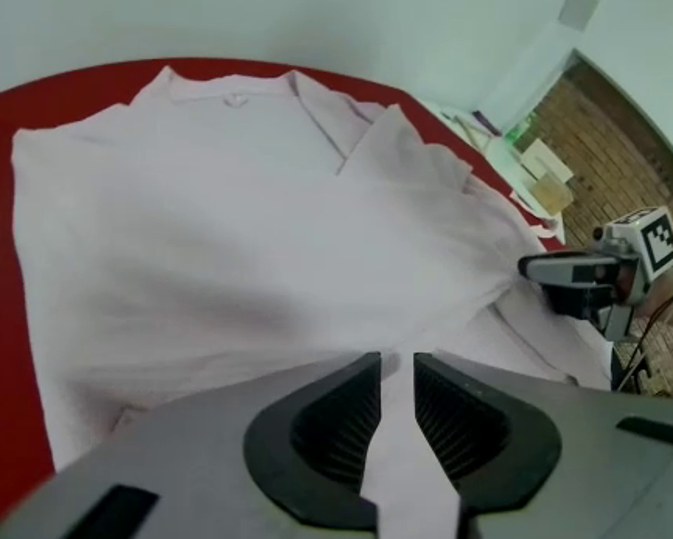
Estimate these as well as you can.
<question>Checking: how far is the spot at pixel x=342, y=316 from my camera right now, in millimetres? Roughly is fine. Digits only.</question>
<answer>133</answer>
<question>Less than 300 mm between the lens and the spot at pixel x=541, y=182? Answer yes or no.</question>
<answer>No.</answer>
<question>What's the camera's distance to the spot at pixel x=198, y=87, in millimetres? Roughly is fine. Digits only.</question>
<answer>210</answer>
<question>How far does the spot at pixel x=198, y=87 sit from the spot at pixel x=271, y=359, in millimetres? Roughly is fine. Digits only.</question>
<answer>288</answer>
